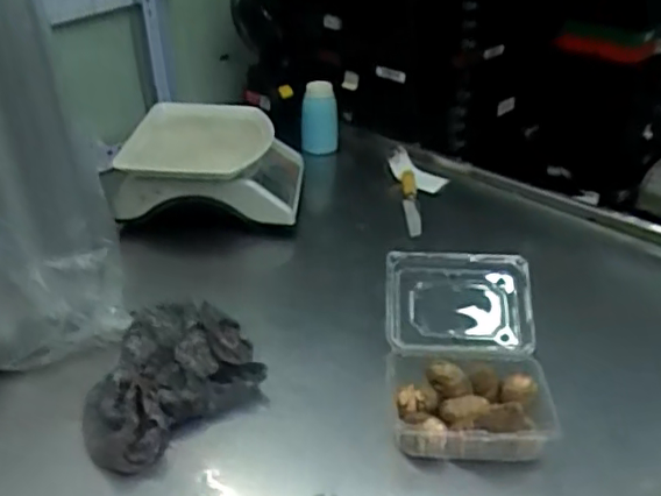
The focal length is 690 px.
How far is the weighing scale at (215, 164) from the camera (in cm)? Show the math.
Endpoints: (111, 160), (303, 166)
Physical size ~ 31.6 cm
Size in pixels = sqrt((303 - 111)**2 + (166 - 160)**2) = 192 px
Distance = focal length * physical size / size in pixels = 690 * 31.6 / 192 = 113.6 cm
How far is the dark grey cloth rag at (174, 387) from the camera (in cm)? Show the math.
Endpoints: (87, 450), (249, 342)
Physical size ~ 22.7 cm
Size in pixels = sqrt((249 - 87)**2 + (450 - 342)**2) = 195 px
Distance = focal length * physical size / size in pixels = 690 * 22.7 / 195 = 80.3 cm
